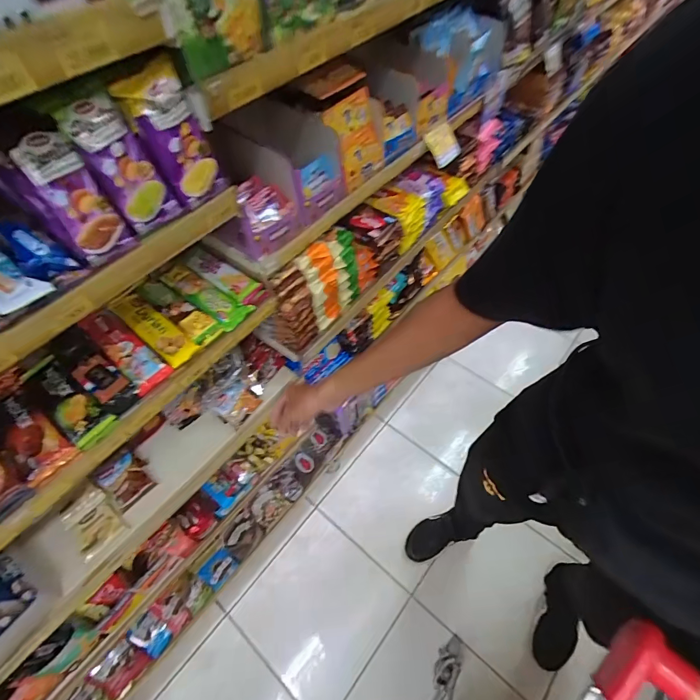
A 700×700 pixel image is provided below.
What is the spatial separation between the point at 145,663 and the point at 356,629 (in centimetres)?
54.4

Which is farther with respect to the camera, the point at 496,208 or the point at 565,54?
the point at 496,208

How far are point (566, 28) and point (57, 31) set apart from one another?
49.22 inches

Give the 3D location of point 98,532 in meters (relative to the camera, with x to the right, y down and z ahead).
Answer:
(-0.461, 0.333, 0.706)

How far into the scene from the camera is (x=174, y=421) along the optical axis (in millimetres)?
828

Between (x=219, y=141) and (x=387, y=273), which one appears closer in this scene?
(x=219, y=141)

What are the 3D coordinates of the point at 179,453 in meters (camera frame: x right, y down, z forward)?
(-0.355, 0.215, 0.802)

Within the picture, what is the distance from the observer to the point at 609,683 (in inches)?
13.62

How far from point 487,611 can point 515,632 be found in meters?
0.081

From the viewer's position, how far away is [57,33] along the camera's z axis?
0.318m

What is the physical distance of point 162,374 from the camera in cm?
58.7

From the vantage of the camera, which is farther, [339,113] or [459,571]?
[459,571]

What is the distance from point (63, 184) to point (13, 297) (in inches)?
5.08

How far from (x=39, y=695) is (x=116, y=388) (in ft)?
2.242

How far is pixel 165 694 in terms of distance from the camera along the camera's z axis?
1043 millimetres

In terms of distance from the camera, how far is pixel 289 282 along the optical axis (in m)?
0.694

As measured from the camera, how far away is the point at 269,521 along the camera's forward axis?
43.82 inches

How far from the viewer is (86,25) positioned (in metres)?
0.326

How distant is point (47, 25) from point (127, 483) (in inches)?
27.50

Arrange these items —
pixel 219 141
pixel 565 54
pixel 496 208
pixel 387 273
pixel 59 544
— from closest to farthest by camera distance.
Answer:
pixel 219 141, pixel 59 544, pixel 387 273, pixel 565 54, pixel 496 208

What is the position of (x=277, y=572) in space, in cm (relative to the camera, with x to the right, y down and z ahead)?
(-21.6, 66.4, 115.3)

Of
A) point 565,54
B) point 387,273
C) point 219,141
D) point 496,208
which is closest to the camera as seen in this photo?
point 219,141

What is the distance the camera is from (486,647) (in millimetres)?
1043
